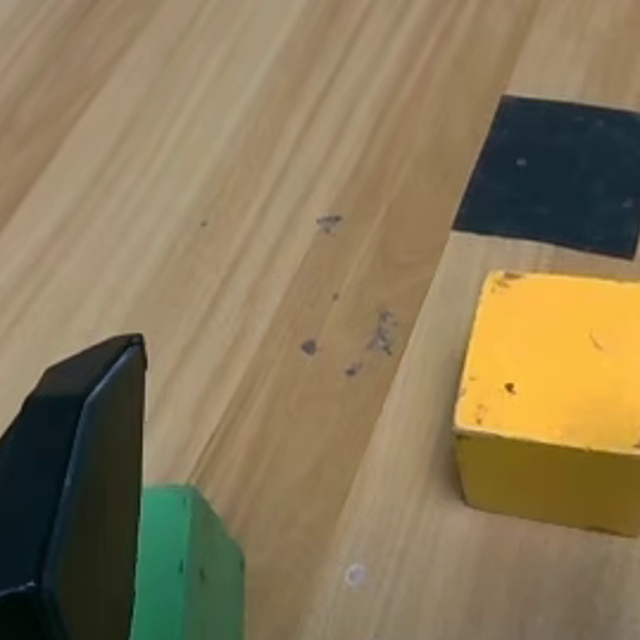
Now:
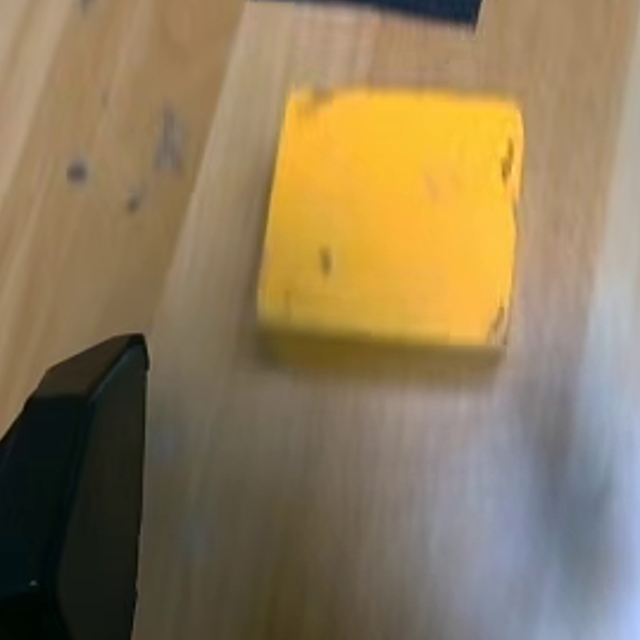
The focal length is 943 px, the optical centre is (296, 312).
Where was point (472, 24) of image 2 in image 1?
[630, 257]
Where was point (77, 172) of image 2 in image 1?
[308, 347]
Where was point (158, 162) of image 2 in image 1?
[372, 343]
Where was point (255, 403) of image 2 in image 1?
[438, 529]
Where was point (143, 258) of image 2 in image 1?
[355, 411]
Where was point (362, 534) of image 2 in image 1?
out of view
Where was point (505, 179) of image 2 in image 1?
out of view
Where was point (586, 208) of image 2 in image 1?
out of view
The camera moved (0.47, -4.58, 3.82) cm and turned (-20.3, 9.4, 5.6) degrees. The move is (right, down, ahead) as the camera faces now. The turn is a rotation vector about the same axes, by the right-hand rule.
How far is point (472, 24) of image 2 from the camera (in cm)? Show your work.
In image 1: (630, 257)
Lens distortion: small
Corrected for the turn = (630, 257) rotated by (20.3, -9.4, -5.6) degrees = (461, -118)
Shift in y = -118 − 24 = -142 px
Pixels from centre = -118 − 312 = -430 px
Depth = (focal length × move down − pixels from centre × move ahead) ÷ shift = (943 × (-4.58) − (-430) × 3.82) ÷ (-142) = (-4318.94 − (-1642.6)) ÷ (-142) = -2676.34 ÷ (-142) = 18.8 cm
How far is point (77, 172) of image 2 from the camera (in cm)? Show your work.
In image 1: (308, 347)
Lens distortion: small
Corrected for the turn = (308, 347) rotated by (20.3, -9.4, -5.6) degrees = (134, 7)
Shift in y = 7 − 172 = -165 px
Pixels from centre = 7 − 312 = -305 px
Depth = (focal length × move down − pixels from centre × move ahead) ÷ shift = (943 × (-4.58) − (-305) × 3.82) ÷ (-165) = (-4318.94 − (-1165.1)) ÷ (-165) = -3153.84 ÷ (-165) = 19.1 cm
